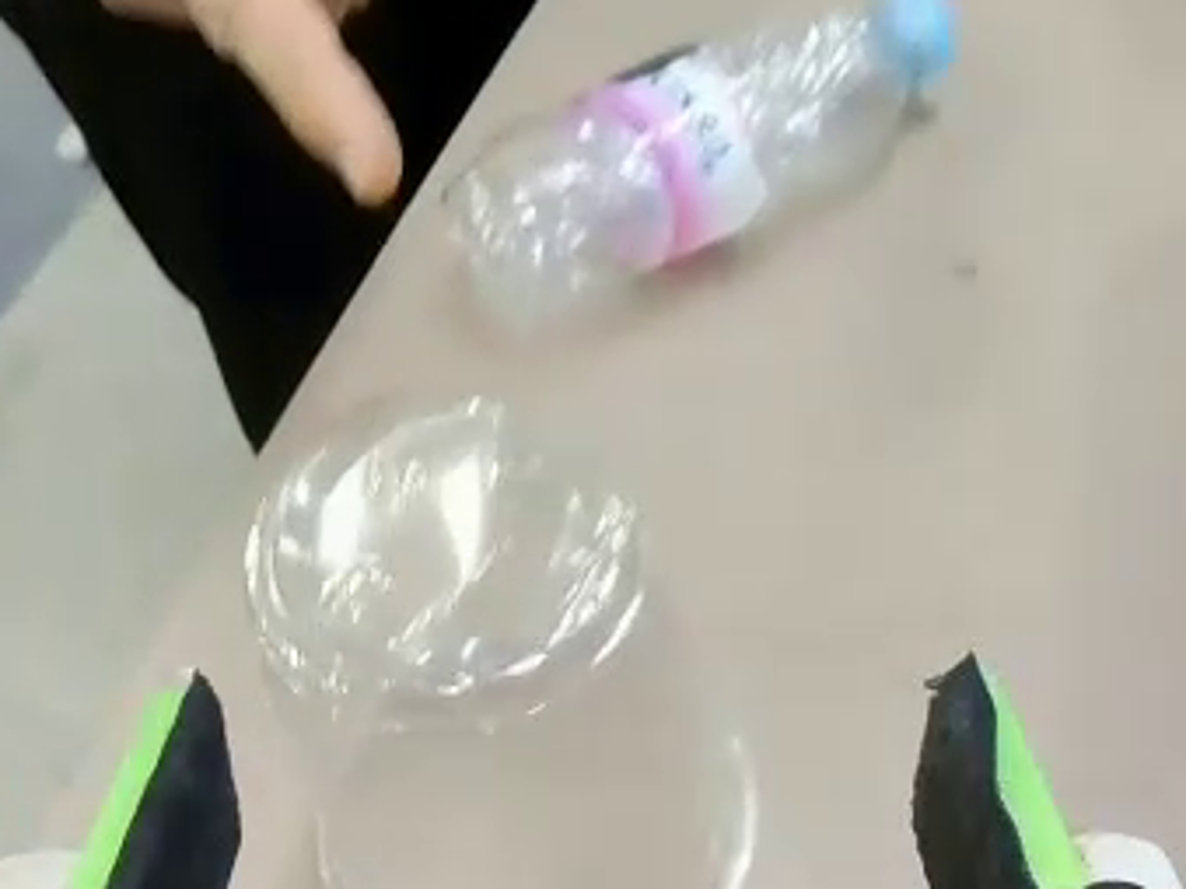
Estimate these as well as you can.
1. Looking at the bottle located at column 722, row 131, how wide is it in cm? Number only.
5.2
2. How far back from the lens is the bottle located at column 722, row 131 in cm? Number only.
33.2
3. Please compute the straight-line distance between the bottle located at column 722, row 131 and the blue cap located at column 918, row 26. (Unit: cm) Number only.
8.9
